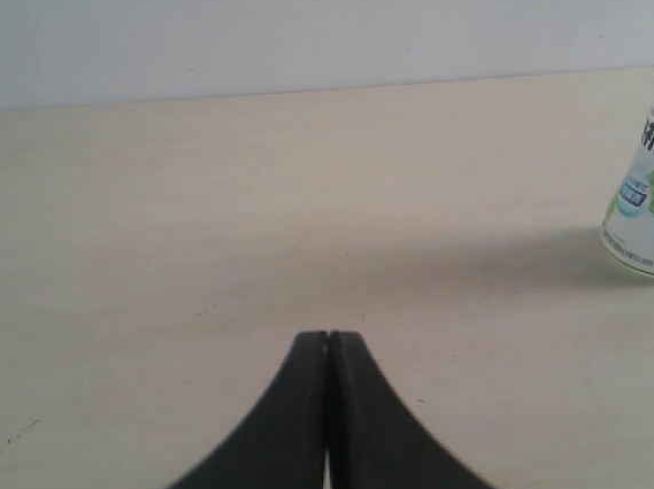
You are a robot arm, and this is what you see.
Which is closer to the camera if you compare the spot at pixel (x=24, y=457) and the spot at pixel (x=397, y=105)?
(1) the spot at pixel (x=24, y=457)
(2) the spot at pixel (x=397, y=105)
(1) the spot at pixel (x=24, y=457)
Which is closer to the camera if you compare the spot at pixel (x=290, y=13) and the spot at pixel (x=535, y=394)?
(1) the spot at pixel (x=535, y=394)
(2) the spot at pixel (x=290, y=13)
(1) the spot at pixel (x=535, y=394)
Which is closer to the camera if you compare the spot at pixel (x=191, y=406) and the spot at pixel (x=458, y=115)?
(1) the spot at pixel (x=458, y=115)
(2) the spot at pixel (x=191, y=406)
(2) the spot at pixel (x=191, y=406)
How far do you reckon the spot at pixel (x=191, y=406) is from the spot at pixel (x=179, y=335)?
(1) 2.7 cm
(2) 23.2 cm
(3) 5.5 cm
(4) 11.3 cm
(3) 5.5 cm
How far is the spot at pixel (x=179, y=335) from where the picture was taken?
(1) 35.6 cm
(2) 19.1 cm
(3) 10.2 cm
(1) 35.6 cm
